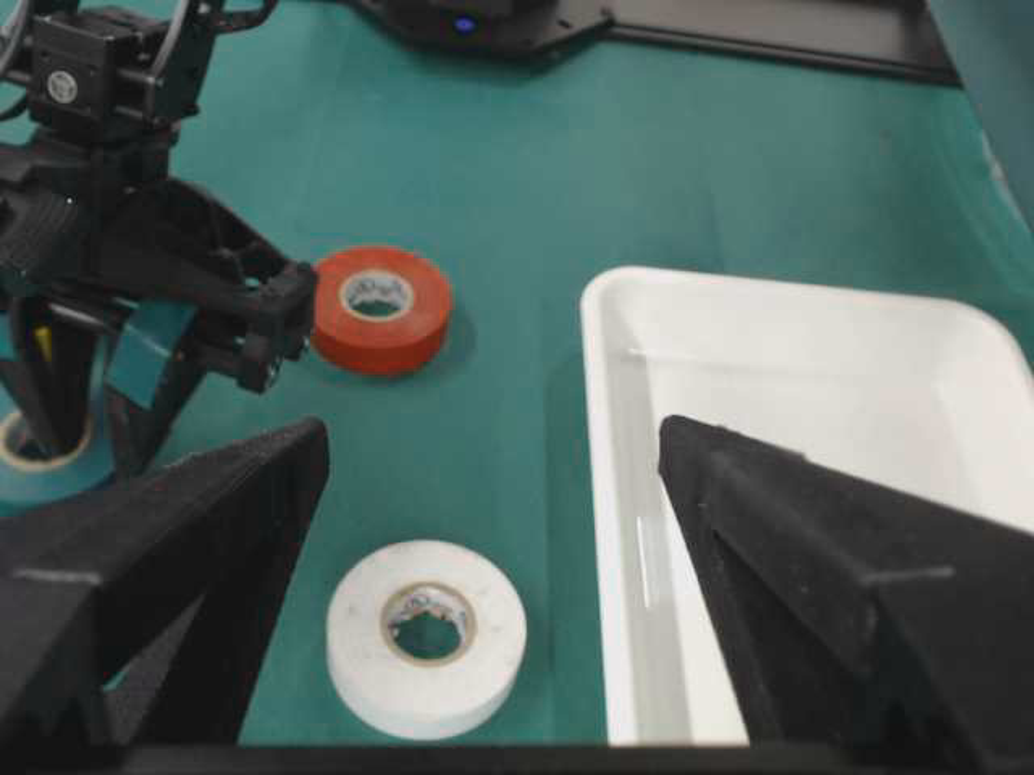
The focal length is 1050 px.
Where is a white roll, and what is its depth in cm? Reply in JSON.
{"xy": [414, 698], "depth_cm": 38.1}
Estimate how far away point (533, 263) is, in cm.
57.7
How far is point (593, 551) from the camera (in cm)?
45.4
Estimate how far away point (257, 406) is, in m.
0.48
